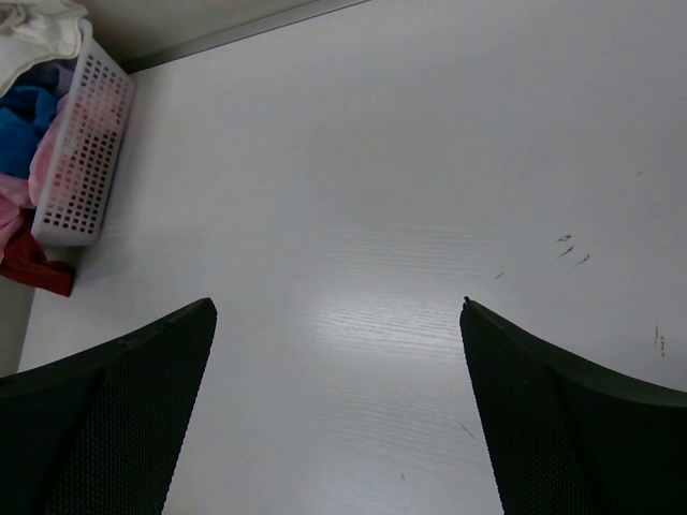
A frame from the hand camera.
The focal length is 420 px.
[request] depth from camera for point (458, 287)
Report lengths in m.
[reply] That's 0.376m.
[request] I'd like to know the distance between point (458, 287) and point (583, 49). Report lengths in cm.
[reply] Roughly 23.5cm in a straight line.
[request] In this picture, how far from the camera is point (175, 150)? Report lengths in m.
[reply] Point (175, 150) sits about 0.602m away.
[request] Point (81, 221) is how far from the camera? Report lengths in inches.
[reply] I'd estimate 23.9in.
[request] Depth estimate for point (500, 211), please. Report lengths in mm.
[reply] Roughly 372mm.
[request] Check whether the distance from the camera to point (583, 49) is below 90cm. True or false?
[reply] True.
